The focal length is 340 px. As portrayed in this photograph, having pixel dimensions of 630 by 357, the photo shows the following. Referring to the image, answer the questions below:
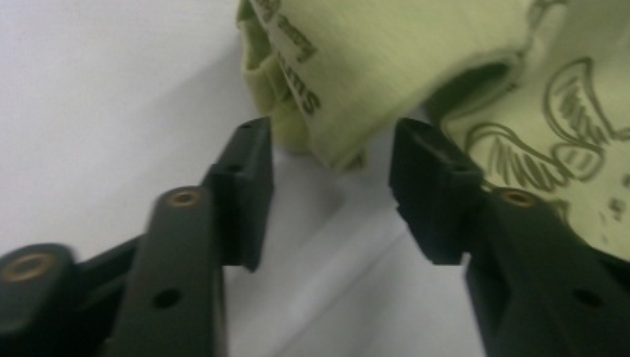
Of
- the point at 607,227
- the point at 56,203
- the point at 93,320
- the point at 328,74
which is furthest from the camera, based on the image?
the point at 607,227

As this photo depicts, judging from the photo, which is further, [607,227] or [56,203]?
[607,227]

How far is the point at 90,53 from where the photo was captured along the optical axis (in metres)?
0.127

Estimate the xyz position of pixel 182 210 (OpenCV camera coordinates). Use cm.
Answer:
(-2.9, 0.7, 7.3)

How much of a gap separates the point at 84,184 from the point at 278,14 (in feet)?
0.277

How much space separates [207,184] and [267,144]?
2.7cm

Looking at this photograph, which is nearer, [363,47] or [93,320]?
[93,320]

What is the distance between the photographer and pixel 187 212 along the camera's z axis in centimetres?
7.3

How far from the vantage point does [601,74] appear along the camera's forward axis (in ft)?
0.481

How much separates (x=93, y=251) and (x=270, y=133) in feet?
0.220

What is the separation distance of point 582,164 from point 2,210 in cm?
21.2

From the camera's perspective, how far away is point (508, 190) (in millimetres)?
80

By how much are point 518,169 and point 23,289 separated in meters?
0.152

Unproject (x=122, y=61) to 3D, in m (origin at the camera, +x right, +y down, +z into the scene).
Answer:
(-0.075, -0.046, 0.128)

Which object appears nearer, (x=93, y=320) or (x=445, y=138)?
(x=93, y=320)

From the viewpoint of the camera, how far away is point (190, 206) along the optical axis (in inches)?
2.95

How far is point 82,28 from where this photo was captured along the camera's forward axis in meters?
0.130

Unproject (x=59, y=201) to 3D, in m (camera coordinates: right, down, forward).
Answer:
(-0.083, 0.008, 0.107)

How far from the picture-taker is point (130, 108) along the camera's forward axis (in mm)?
122

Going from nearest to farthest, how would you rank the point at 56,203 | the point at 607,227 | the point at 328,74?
the point at 328,74, the point at 56,203, the point at 607,227

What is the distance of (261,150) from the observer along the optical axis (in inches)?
3.67

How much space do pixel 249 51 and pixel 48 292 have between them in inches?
3.88

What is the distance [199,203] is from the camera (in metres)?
0.076
